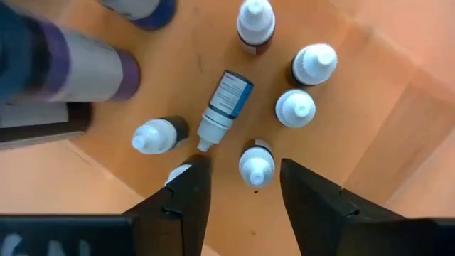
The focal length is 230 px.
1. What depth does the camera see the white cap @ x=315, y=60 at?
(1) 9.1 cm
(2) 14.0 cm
(1)
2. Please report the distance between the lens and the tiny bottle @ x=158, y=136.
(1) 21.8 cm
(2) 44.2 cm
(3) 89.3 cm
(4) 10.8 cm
(4)
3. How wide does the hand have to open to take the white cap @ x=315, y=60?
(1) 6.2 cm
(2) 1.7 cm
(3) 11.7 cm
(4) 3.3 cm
(2)
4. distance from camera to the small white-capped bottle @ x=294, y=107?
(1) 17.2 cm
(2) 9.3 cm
(2)
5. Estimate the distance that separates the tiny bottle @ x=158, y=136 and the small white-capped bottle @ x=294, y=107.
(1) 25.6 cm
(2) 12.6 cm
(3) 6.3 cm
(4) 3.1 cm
(3)
